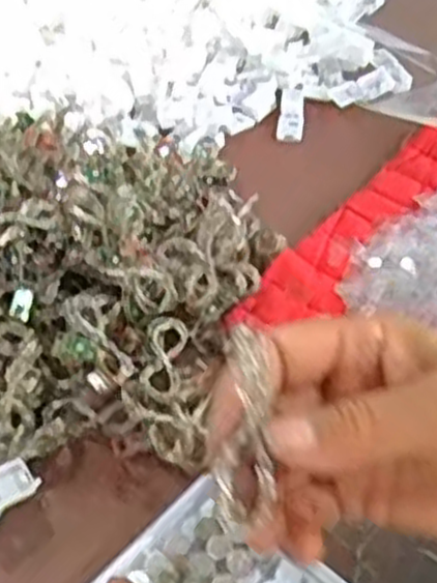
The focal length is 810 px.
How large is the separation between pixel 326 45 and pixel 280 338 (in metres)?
0.449

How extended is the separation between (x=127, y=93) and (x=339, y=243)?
219 millimetres

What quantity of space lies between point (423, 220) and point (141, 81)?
0.252 m

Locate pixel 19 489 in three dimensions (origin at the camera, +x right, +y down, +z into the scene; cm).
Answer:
(-9.4, 9.4, 42.3)

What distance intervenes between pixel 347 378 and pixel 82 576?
0.192 meters

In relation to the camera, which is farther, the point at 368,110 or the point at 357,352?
the point at 368,110

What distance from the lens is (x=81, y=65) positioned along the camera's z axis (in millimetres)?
624

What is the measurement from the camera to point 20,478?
42.7 centimetres

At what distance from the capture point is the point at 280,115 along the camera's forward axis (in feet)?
2.072

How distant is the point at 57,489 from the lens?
0.436 meters

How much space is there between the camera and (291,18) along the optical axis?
0.696 meters

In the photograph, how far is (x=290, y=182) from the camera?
0.585 meters

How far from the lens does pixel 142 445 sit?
1.445ft

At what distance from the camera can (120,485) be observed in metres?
0.433

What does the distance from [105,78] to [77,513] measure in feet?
1.114

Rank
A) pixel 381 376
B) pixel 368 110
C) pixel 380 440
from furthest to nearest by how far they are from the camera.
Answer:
pixel 368 110 → pixel 381 376 → pixel 380 440

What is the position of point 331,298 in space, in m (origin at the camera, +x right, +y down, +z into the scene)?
(0.070, 0.004, 0.497)

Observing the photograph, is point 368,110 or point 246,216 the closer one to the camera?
point 246,216

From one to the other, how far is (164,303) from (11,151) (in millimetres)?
137

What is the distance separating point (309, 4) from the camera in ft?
2.339

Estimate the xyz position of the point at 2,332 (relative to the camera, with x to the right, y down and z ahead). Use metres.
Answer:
(-0.116, 0.021, 0.470)

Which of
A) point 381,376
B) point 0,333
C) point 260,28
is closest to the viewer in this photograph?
point 381,376

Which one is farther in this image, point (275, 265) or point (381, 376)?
point (275, 265)
